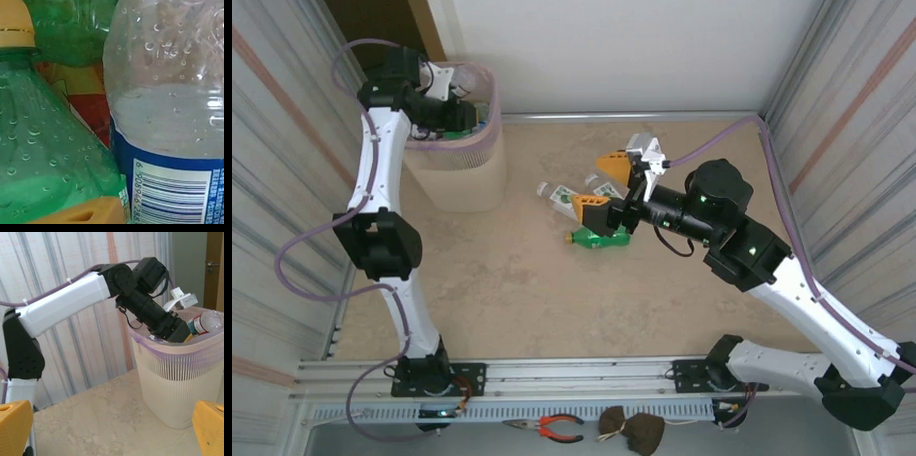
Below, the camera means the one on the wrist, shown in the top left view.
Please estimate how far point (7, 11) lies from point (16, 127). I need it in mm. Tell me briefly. Point (7, 11) and point (16, 127) are 31 millimeters apart.
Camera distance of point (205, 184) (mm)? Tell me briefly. In this image, the depth of point (205, 184) is roughly 112 millimeters.
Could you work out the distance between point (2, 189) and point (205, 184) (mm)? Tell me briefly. The distance separating point (2, 189) and point (205, 184) is roughly 55 millimeters.
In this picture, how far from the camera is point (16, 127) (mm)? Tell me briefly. Along the camera's viewing axis, point (16, 127) is 102 millimeters out.
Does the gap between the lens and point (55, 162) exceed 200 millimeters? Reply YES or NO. NO.
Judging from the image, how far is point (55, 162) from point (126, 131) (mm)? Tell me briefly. The vector from point (55, 162) to point (126, 131) has a length of 22 millimeters.
